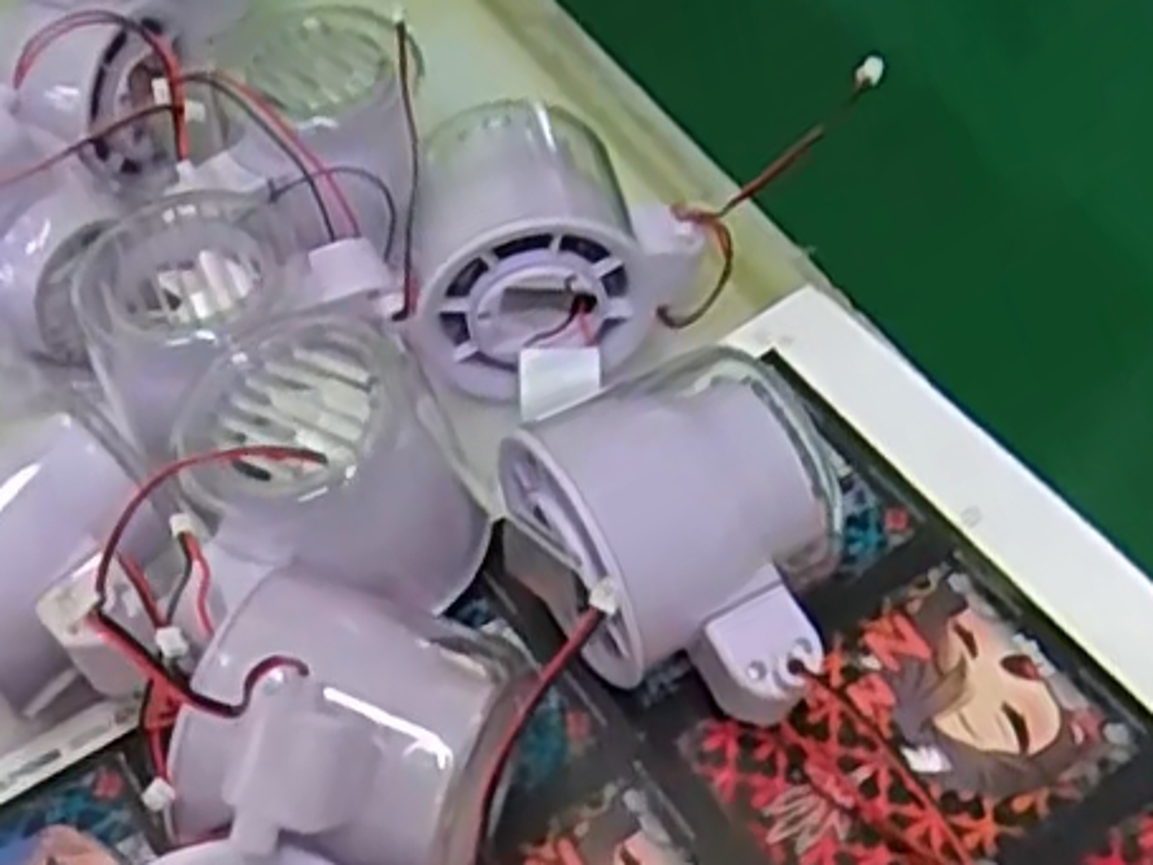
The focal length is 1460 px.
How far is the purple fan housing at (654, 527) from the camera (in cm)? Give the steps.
Edge pixels: (726, 346), (729, 716)
Real span: about 8.0 cm
Span in pixels = sqrt((729 - 726)^2 + (716 - 346)^2) = 370 px
Distance from the camera = focal length * real span / span in pixels = 1460 * 8.0 / 370 = 31.6 cm
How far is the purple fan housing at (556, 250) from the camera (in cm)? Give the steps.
Edge pixels: (514, 100), (514, 400)
Real span: about 7.7 cm
Span in pixels = 400 - 100 = 300 px
Distance from the camera = focal length * real span / span in pixels = 1460 * 7.7 / 300 = 37.5 cm
